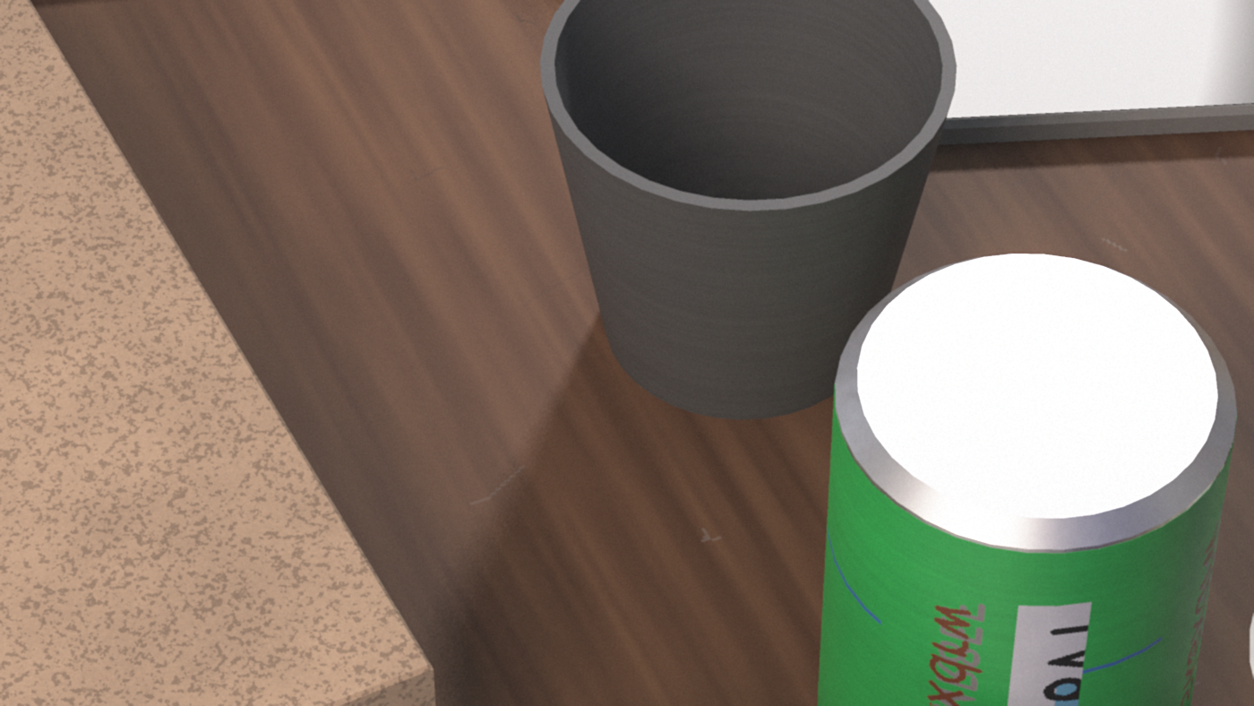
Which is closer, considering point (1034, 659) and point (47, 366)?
point (1034, 659)

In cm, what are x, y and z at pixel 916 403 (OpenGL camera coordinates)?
(5.3, -0.9, -73.6)

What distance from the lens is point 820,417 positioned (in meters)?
0.883

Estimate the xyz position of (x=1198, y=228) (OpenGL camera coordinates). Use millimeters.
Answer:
(131, 29, -922)

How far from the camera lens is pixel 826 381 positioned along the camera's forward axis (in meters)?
0.879

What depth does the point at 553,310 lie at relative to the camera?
90.5cm

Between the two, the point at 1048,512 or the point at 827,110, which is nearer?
the point at 1048,512

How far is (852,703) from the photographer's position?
0.779 metres

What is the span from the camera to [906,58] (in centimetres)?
86.7

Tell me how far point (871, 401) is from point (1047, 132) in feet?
0.713

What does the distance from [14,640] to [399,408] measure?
13.8 cm

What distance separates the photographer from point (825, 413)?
0.883 m

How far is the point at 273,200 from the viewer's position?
929 millimetres

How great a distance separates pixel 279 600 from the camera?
778 millimetres

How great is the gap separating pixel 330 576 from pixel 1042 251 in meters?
0.214

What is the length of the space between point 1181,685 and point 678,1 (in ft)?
0.660

